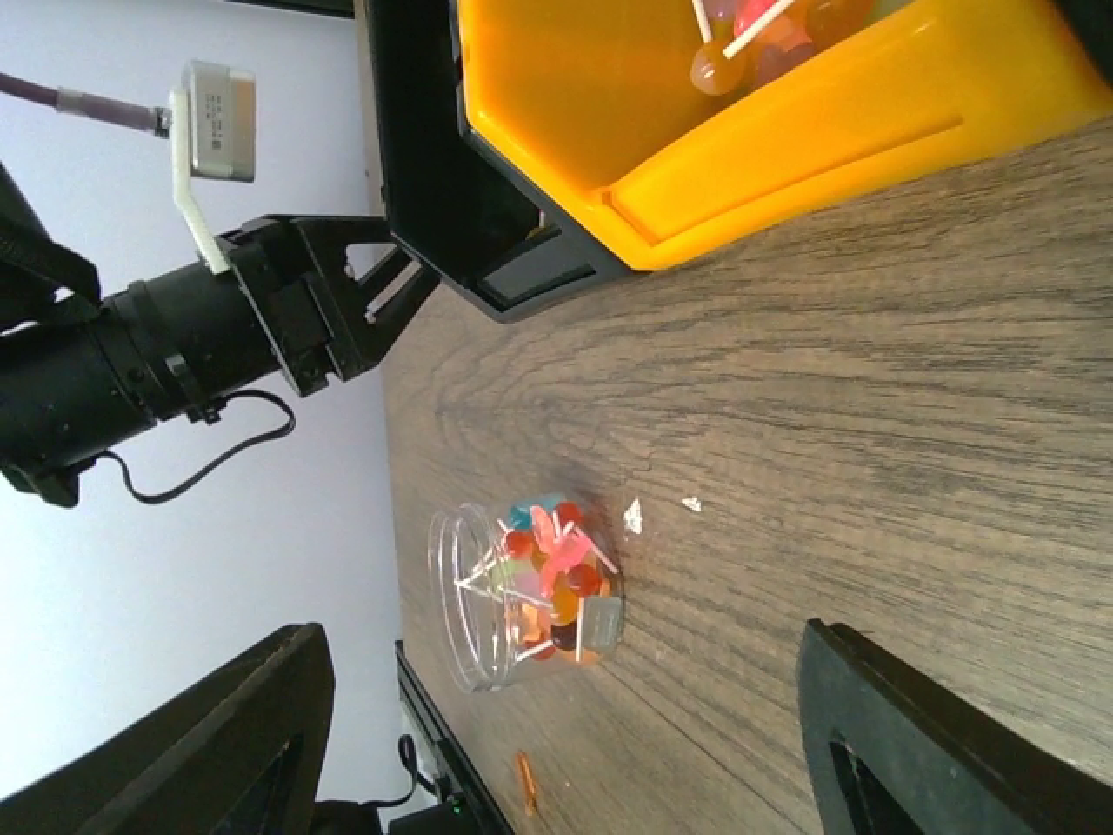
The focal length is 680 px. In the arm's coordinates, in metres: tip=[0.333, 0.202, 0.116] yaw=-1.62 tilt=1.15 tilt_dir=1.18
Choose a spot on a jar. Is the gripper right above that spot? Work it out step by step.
Jar: pixel (524, 573)
Spot straight below the gripper: (1022, 558)
Offset right in the picture ~ -0.190 m
Offset up in the picture ~ -0.061 m
Picture right, in the arm's axes = (cos(yaw), sin(yaw)) = (cos(-1.62), sin(-1.62)) = (-0.049, -0.999)
Picture up, in the arm's axes = (-sin(yaw), cos(yaw)) = (0.999, -0.049)
Move = offset right * picture right + offset up * picture up = -0.190 * (-0.049, -0.999) + (-0.061) * (0.999, -0.049) = (-0.052, 0.193) m
Goal = tip + move = (0.333, 0.202) + (-0.052, 0.193) = (0.281, 0.395) m
Distance to move = sqrt((-0.052)**2 + 0.193**2) = 0.200 m
Lined up (within 0.02 m)? 0.200 >= 0.02, so no
